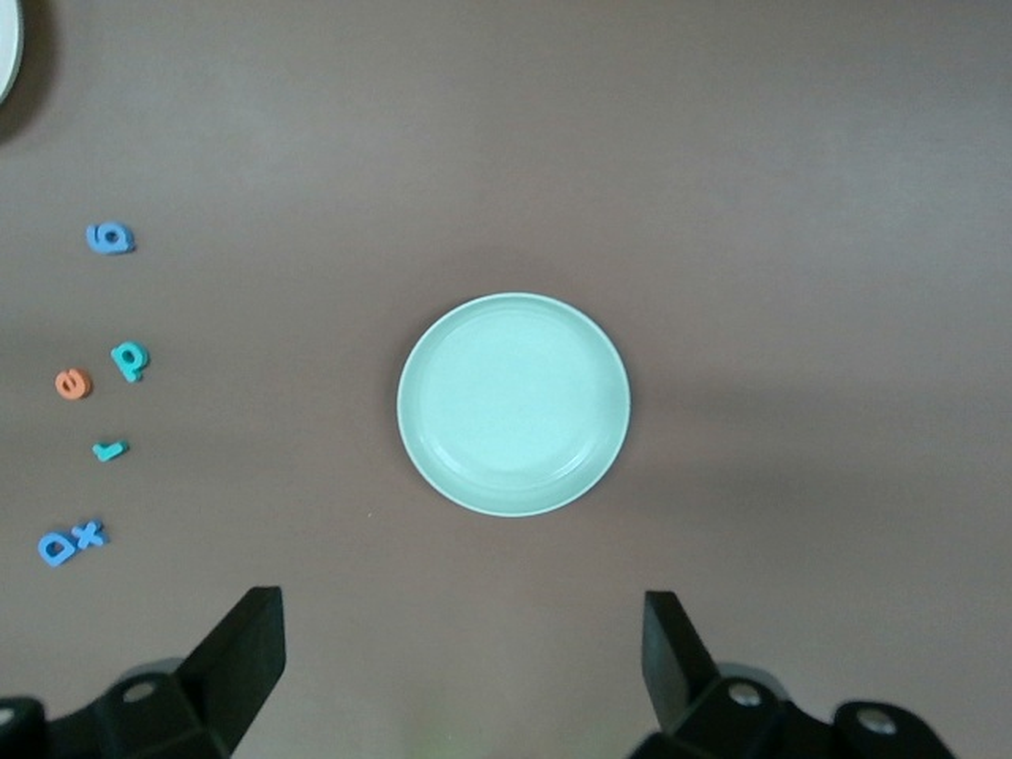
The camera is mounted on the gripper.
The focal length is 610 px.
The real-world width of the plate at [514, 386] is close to 19.9 centimeters.
